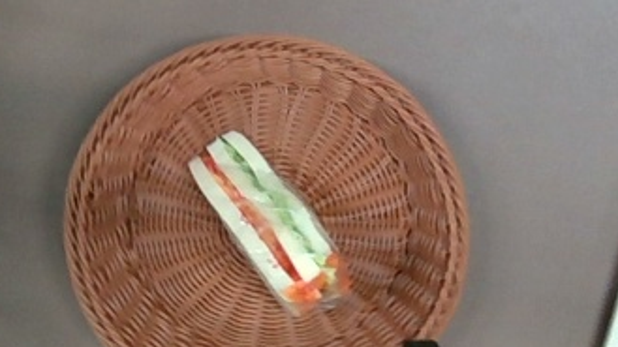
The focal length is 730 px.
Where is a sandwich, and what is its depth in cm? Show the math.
Location: (269, 224)
Endpoints: (238, 245), (301, 201)
Apparent size = √((301 - 238)² + (245 - 201)²) = 77 px
Physical size ≈ 5.1 cm
Distance from the camera = focal length · physical size / apparent size = 730 · 5.1 / 77 = 48.4 cm
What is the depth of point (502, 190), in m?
0.57
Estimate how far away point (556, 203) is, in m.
0.57
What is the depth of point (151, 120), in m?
0.55
